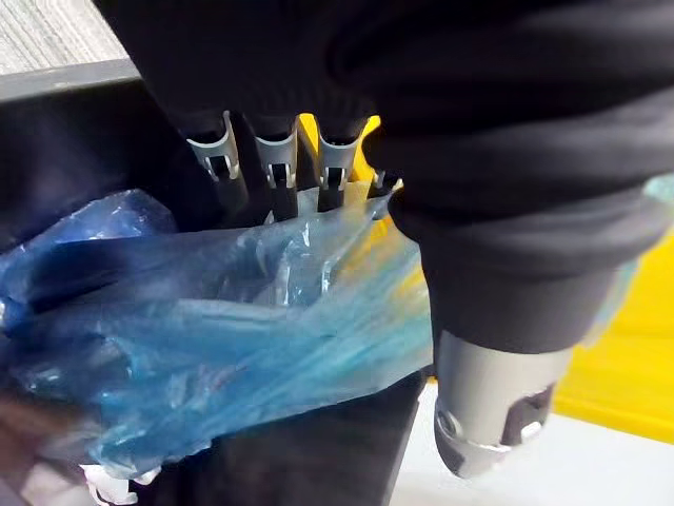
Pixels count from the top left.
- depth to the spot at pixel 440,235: 7.1 centimeters
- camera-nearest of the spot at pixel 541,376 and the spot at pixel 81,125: the spot at pixel 541,376
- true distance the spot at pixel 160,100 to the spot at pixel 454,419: 14.1 centimeters
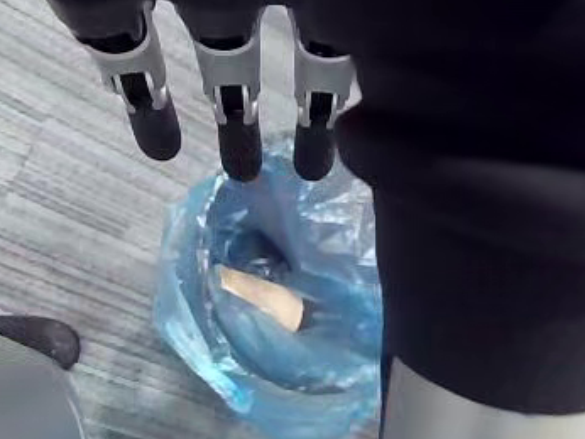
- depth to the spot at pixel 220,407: 58.7 centimeters
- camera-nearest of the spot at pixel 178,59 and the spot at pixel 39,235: the spot at pixel 39,235
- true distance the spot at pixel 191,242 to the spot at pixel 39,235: 26.2 centimeters
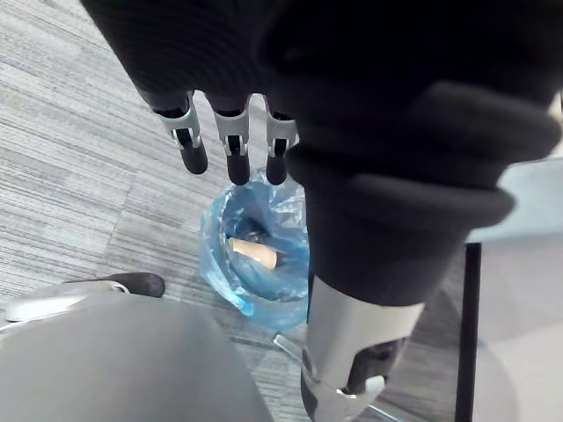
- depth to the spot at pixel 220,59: 6.3 centimeters
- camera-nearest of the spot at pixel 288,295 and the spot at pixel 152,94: the spot at pixel 152,94
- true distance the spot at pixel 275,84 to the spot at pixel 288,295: 36.9 centimeters
